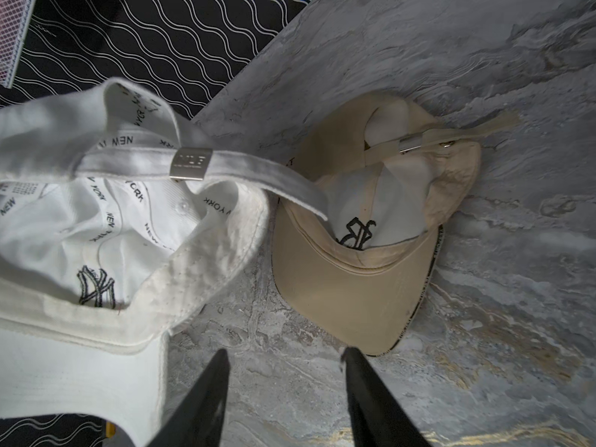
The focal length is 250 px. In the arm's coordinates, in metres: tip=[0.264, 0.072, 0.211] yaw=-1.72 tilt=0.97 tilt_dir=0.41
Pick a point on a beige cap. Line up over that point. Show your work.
Beige cap: pixel (356, 287)
Where the gripper would land: (417, 329)
Offset right in the image ≈ -0.055 m
Offset up in the image ≈ 0.038 m
Image right, in the arm's axes = (cos(yaw), sin(yaw)) = (cos(-1.72), sin(-1.72)) = (-0.149, -0.989)
Image up, in the arm's axes = (-sin(yaw), cos(yaw)) = (0.989, -0.149)
Move = offset right × image right + offset up × image up = -0.055 × (-0.149, -0.989) + 0.038 × (0.989, -0.149) = (0.046, 0.049) m
New position = tip + move = (0.264, 0.072) + (0.046, 0.049) = (0.310, 0.121) m
Length of the move = √(0.046² + 0.049²) = 0.067 m
Lined up to begin with (within 0.02 m)? 0.067 ≥ 0.02, so no
